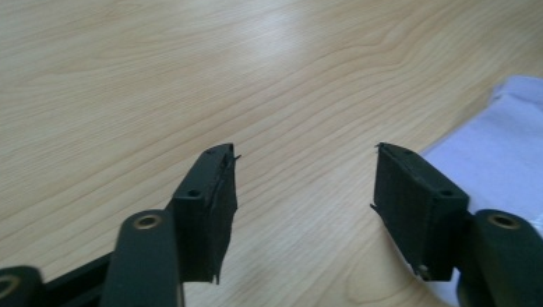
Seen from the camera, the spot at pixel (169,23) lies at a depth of 25.3 centimeters.
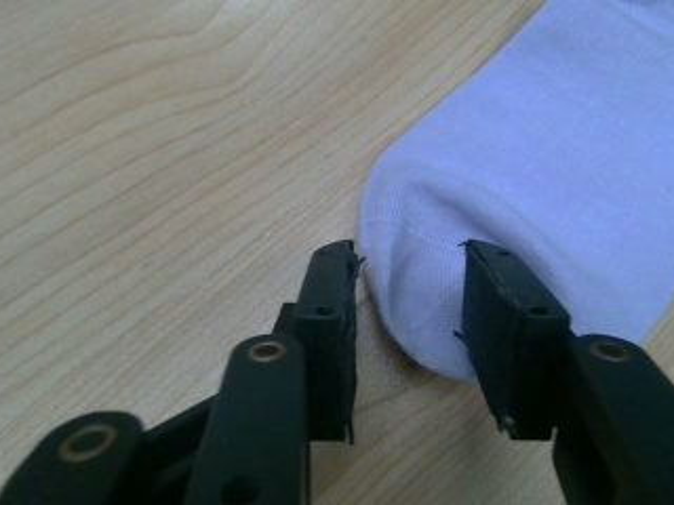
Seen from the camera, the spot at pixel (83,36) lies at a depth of 15.1 centimeters.
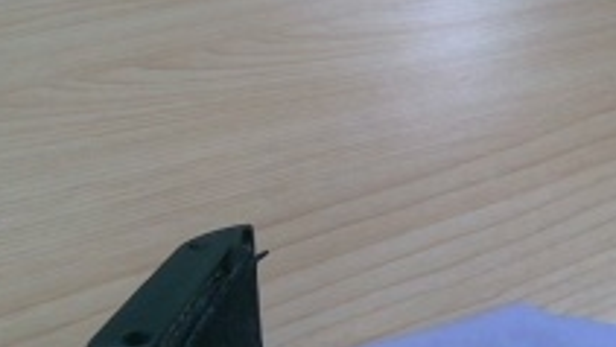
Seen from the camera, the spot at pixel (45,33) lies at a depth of 30.0 centimeters.
